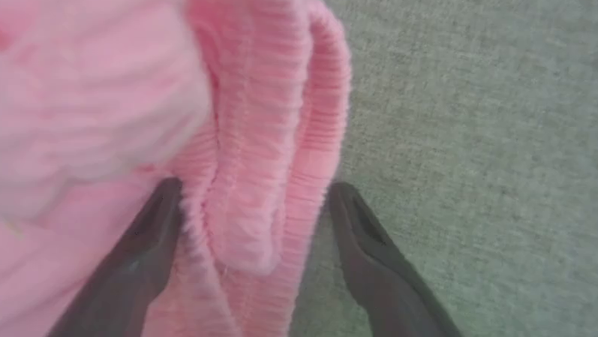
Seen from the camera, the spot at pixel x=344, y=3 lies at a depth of 10 cm.
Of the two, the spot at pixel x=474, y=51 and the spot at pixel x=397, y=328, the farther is the spot at pixel x=474, y=51.
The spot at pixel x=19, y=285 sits 9 cm from the camera.
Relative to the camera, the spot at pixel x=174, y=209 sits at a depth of 9 cm.
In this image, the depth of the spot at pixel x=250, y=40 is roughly 9 cm.
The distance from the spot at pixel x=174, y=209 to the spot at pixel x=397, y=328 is 6 cm.
